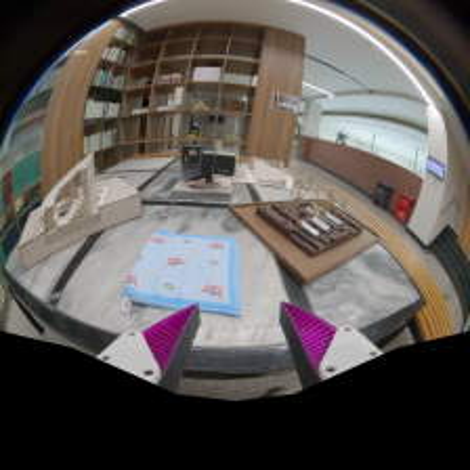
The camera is 30.6 centimetres above the tabletop.
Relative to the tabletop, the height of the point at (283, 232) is 1.8 centimetres.
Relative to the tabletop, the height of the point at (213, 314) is 0.0 centimetres.
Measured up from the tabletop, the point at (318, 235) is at 3.6 centimetres.
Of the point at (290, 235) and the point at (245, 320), the point at (290, 235) is higher.
